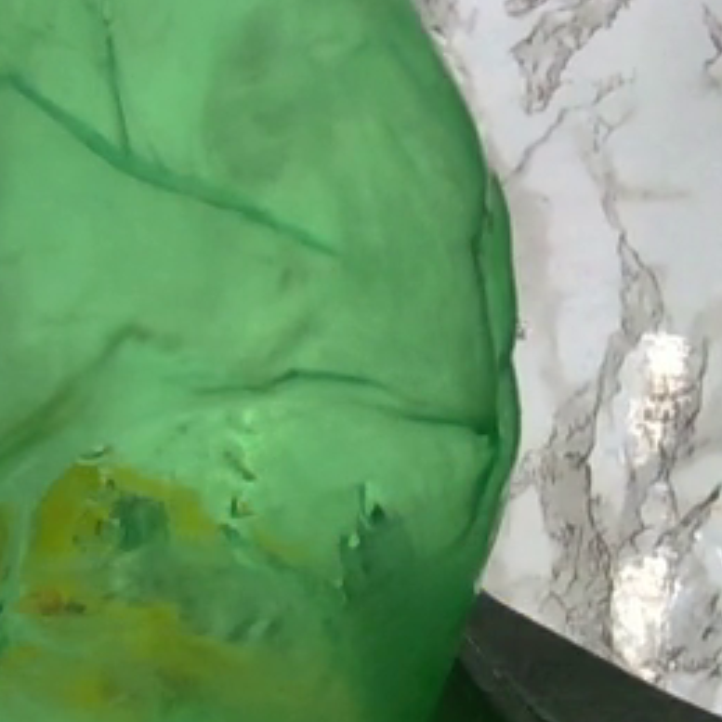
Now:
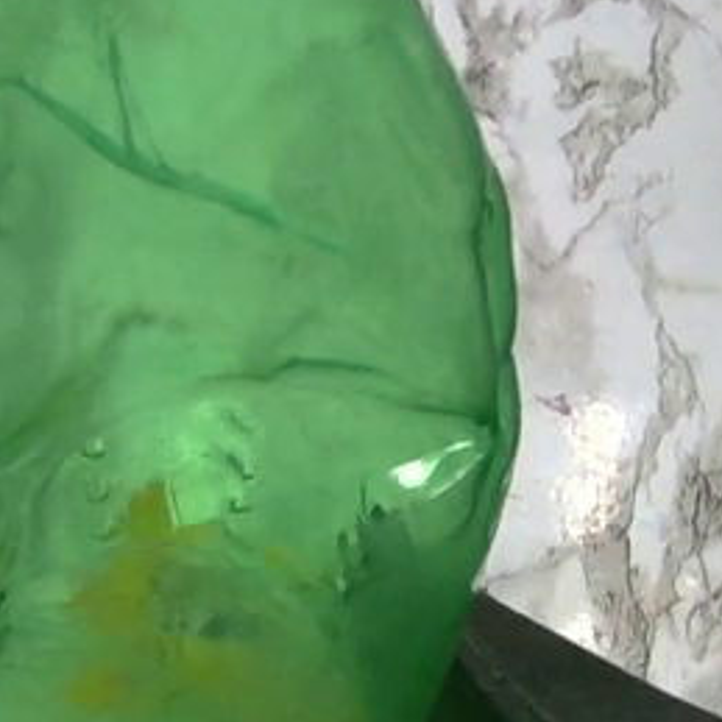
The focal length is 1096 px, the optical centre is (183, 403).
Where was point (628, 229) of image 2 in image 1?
[587, 138]
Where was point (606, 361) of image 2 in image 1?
[563, 279]
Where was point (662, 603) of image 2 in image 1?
[626, 533]
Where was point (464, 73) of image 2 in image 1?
out of view
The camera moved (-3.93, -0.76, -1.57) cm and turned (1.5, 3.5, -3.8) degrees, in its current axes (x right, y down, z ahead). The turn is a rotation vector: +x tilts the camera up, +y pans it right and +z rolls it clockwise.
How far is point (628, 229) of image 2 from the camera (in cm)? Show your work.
Match in image 1: (587, 138)
Lens distortion: small
Corrected for the turn = (587, 138) rotated by (-1.5, -3.5, 3.8) degrees = (526, 198)
Disparity in x = 526 - 628 = -102 px
Pixels from centre = 526 - 183 = 343 px
Depth = (focal length · move right - pixels from centre · move ahead) / disparity = (1096 · (-3.93) - 343 · (-1.57)) / (-102) = (-4307.28 - (-538.51)) / (-102) = -3768.77 / (-102) = 36.9 cm
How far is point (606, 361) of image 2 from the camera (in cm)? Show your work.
Match in image 1: (563, 279)
Lens distortion: small
Corrected for the turn = (563, 279) rotated by (-1.5, -3.5, 3.8) degrees = (495, 333)
Disparity in x = 495 - 606 = -111 px
Pixels from centre = 495 - 183 = 312 px
Depth = (focal length · move right - pixels from centre · move ahead) / disparity = (1096 · (-3.93) - 312 · (-1.57)) / (-111) = (-4307.28 - (-489.84)) / (-111) = -3817.44 / (-111) = 34.4 cm
